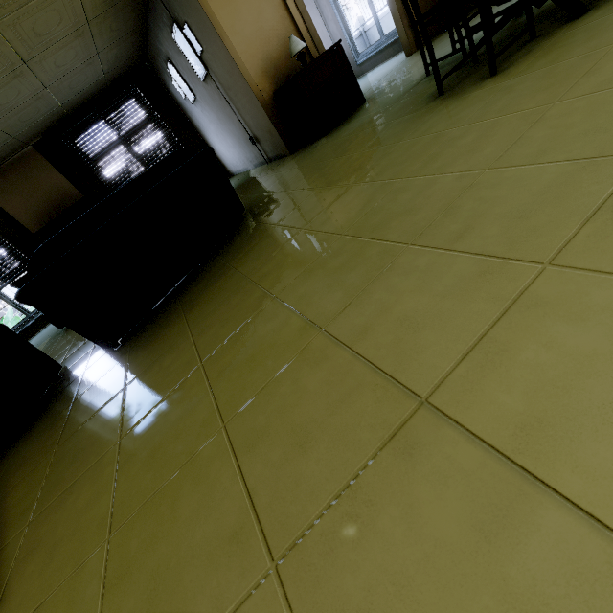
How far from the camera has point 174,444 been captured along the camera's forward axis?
1.17 meters

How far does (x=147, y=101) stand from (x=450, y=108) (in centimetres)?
743

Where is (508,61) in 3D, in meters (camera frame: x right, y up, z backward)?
(1.43, 1.74, -2.18)

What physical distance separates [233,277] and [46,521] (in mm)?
1545

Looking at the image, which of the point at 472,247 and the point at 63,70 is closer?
the point at 472,247

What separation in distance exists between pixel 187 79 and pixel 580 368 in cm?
734

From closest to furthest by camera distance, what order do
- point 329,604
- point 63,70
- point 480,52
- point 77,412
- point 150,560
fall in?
point 329,604 < point 150,560 < point 77,412 < point 480,52 < point 63,70

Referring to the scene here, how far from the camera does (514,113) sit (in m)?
1.55

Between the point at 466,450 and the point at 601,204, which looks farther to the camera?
the point at 601,204

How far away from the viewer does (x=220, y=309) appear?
6.19ft

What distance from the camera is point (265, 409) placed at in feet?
3.38

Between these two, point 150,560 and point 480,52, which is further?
point 480,52

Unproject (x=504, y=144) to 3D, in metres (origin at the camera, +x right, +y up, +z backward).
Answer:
(0.90, 0.74, -1.39)

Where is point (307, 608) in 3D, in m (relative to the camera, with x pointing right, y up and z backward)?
(0.00, -0.57, -0.58)

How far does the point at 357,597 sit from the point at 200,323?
1614 millimetres

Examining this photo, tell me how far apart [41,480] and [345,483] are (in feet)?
5.87

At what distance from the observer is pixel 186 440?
116 cm

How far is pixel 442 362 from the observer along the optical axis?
79cm

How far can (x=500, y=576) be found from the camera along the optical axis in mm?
474

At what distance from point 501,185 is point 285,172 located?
323cm

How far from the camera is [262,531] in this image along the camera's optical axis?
74 centimetres

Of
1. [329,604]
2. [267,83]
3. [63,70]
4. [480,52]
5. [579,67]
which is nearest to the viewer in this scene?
[329,604]

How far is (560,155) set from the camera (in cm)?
111
